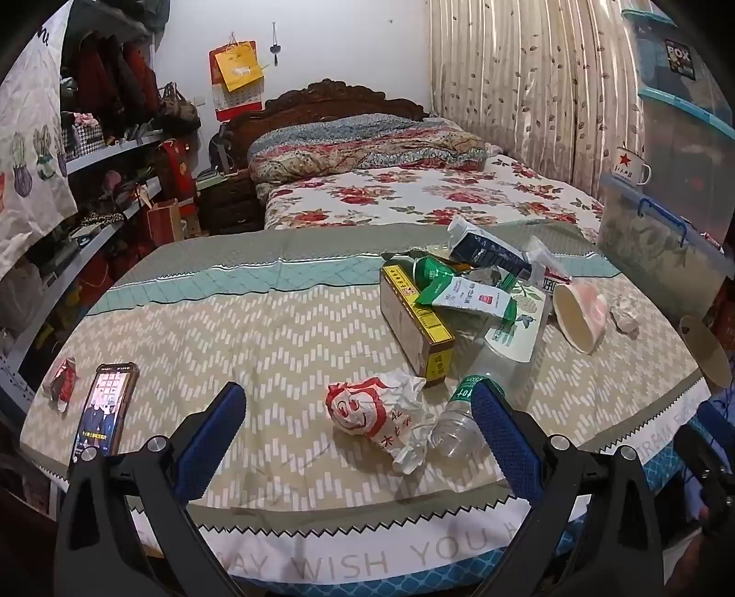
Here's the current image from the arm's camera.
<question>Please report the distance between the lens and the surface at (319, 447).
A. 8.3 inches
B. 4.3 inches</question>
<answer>A. 8.3 inches</answer>
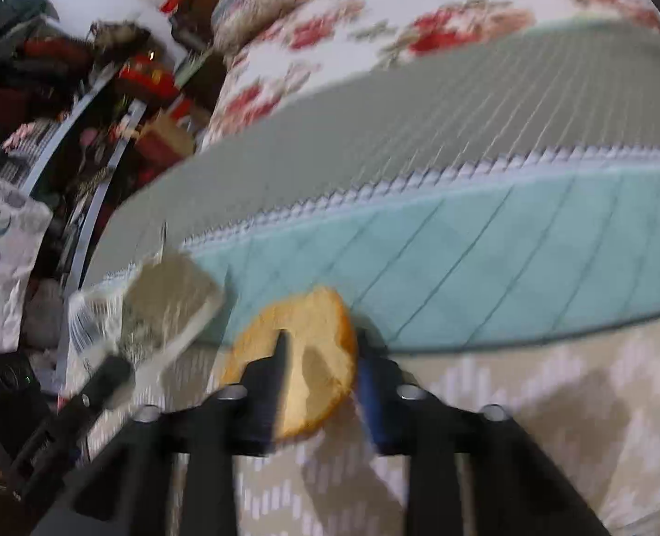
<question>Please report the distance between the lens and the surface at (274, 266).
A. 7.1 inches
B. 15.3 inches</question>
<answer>A. 7.1 inches</answer>
